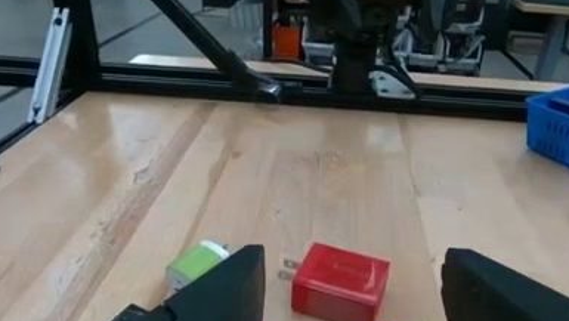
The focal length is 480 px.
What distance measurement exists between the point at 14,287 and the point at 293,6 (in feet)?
1.011

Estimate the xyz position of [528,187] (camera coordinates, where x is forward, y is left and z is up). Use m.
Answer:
(0.461, -0.242, -0.027)

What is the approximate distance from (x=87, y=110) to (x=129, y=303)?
35.9 cm

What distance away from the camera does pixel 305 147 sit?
530mm

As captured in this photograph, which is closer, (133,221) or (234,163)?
(133,221)

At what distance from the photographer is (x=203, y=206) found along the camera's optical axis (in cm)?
42.0

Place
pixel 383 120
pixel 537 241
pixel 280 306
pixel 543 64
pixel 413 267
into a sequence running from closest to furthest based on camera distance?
pixel 280 306, pixel 413 267, pixel 537 241, pixel 383 120, pixel 543 64

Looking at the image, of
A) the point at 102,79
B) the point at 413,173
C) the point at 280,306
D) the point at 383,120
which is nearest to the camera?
the point at 280,306

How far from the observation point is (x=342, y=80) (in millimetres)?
629

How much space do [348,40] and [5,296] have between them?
0.459 m

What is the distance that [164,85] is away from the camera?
25.54 inches

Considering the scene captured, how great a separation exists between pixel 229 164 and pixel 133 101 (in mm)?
220

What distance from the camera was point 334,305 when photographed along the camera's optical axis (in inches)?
11.62

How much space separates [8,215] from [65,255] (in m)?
0.084

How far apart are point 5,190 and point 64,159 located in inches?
2.65

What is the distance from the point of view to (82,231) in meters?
0.384

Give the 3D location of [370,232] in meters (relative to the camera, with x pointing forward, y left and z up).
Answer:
(0.391, -0.071, -0.060)

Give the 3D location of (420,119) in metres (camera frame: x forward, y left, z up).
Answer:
(0.609, -0.175, 0.053)

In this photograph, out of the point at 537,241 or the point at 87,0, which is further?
the point at 87,0

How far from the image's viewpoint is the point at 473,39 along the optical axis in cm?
209.4

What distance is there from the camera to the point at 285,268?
350 mm

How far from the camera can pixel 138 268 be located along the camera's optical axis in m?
0.347

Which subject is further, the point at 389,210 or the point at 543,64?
the point at 543,64
